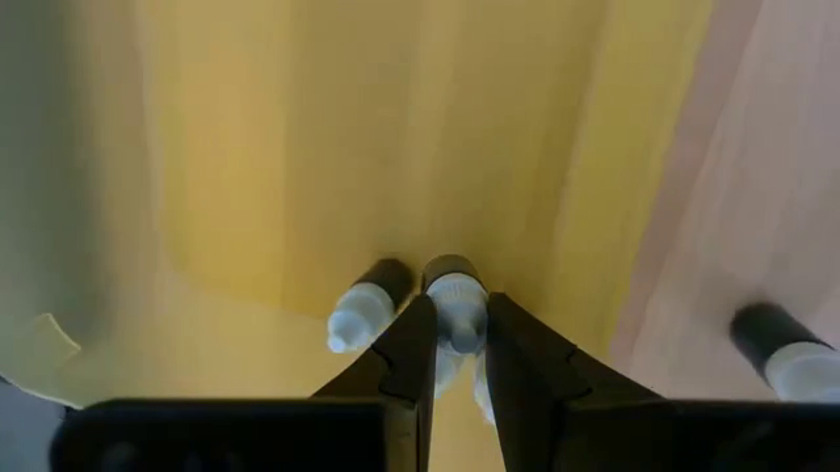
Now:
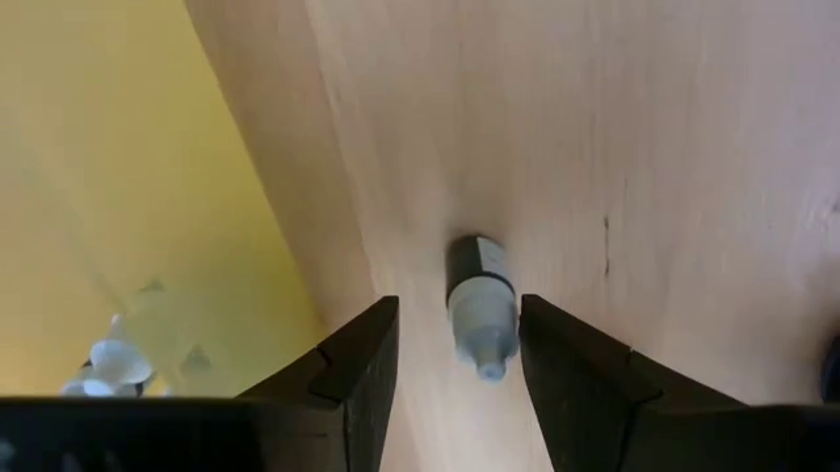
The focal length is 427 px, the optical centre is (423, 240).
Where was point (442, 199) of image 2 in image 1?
[763, 263]
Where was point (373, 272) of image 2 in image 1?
[656, 303]
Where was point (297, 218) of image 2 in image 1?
[616, 231]
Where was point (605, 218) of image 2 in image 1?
out of view
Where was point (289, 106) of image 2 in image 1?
[671, 137]
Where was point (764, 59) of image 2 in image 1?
out of view
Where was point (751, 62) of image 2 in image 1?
out of view
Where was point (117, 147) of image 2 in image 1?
[496, 119]
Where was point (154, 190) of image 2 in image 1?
[503, 164]
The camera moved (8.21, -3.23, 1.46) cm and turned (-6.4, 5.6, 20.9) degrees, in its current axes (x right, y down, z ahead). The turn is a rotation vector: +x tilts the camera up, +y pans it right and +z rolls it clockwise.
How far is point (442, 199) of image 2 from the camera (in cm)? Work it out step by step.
Match in image 1: (763, 263)
Lens distortion: small
Without the rotation = (763, 263) rotated by (6.4, -5.6, -20.9) degrees = (683, 107)
Disparity in x = 683 - 442 = 241 px
Pixels from centre = 683 - 423 = 260 px
Depth = (focal length * move right - pixels from centre * move ahead) / disparity = (427 * 8.21 - 260 * 1.46) / 241 = (3505.67 - 379.6) / 241 = 3126.07 / 241 = 13.0 cm
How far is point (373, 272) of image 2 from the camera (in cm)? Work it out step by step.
Match in image 1: (656, 303)
Lens distortion: small
Without the rotation = (656, 303) rotated by (6.4, -5.6, -20.9) degrees = (604, 178)
Disparity in x = 604 - 373 = 231 px
Pixels from centre = 604 - 423 = 181 px
Depth = (focal length * move right - pixels from centre * move ahead) / disparity = (427 * 8.21 - 181 * 1.46) / 231 = (3505.67 - 264.26) / 231 = 3241.41 / 231 = 14.0 cm
